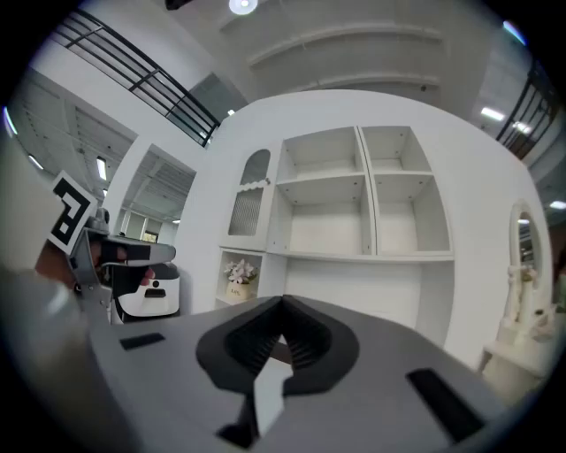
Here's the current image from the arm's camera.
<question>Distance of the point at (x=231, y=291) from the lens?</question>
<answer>approx. 60.0 cm</answer>
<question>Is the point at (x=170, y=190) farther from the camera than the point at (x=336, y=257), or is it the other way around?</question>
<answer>the point at (x=170, y=190)</answer>
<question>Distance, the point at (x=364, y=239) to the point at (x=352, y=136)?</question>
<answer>approx. 54.0 cm</answer>
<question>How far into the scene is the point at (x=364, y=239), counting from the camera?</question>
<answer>approx. 51.4 cm</answer>
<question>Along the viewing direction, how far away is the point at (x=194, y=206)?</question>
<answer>approx. 142.4 cm</answer>
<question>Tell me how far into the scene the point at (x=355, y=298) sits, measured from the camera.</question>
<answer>approx. 53.4 cm</answer>
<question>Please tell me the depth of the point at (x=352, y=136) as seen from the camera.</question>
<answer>approx. 58.4 cm</answer>
